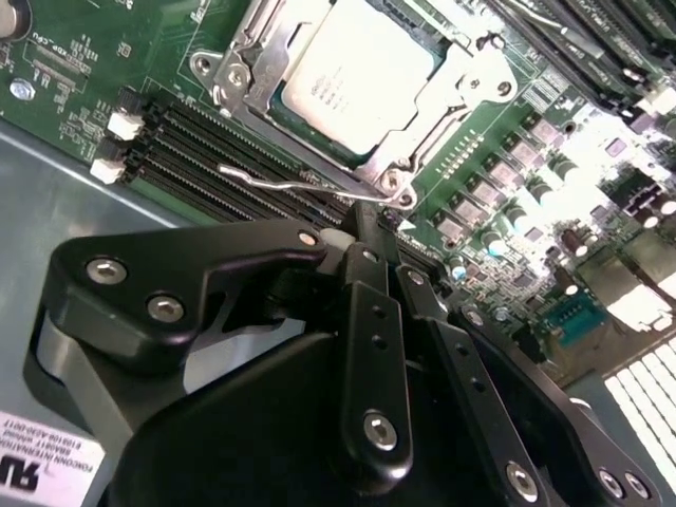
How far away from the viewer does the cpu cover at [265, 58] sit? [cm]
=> The cpu cover at [265, 58] sits about 14.1 centimeters away.
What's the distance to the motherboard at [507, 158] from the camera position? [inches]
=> That's 6.5 inches.
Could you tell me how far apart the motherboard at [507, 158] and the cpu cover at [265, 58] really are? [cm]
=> Looks like 10.0 centimeters.
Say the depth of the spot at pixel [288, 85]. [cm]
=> Depth: 14.5 centimeters.
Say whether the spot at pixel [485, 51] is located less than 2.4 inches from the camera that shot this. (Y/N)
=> N.
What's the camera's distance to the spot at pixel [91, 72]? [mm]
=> Around 151 millimeters.
